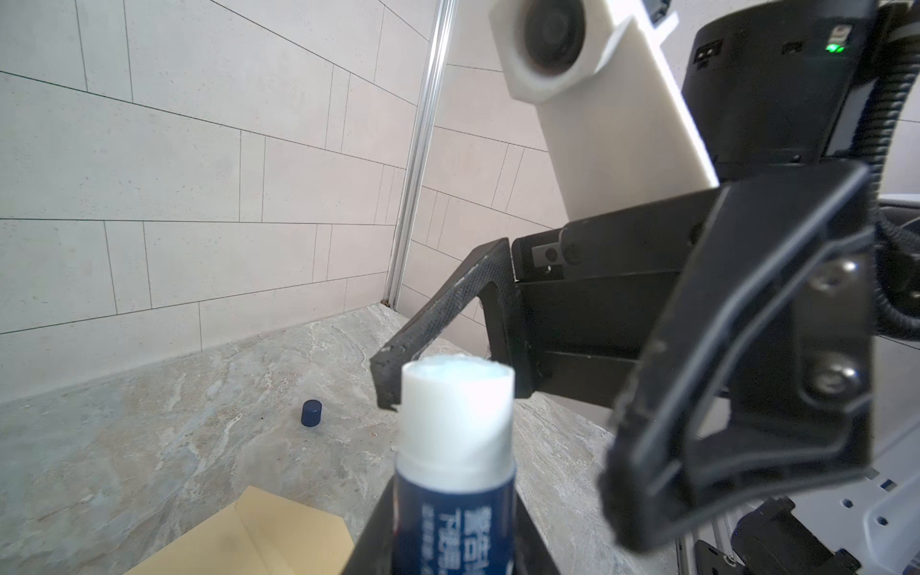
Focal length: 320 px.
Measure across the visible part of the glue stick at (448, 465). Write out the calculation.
Physical size ≈ 2.5 cm
Endpoints: (396, 465), (515, 465)
Apparent size = 515 - 396 = 119 px
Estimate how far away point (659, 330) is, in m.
0.060
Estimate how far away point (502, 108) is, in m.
0.684
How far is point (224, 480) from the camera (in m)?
0.356
